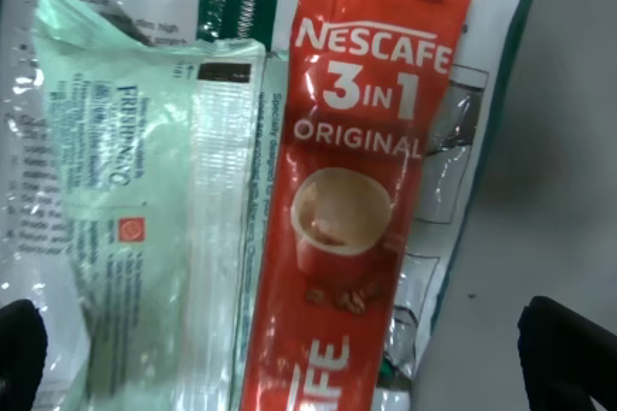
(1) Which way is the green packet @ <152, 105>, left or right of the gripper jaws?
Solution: Left.
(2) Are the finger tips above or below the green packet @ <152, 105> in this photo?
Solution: Below.
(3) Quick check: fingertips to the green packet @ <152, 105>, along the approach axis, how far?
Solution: 0.7 in.
